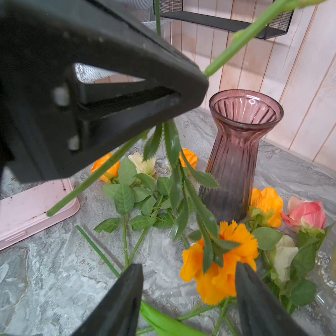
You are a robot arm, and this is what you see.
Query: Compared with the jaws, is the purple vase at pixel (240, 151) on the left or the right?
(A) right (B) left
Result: A
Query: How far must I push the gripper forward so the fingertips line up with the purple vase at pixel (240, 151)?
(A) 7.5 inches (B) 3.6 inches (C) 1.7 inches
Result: A
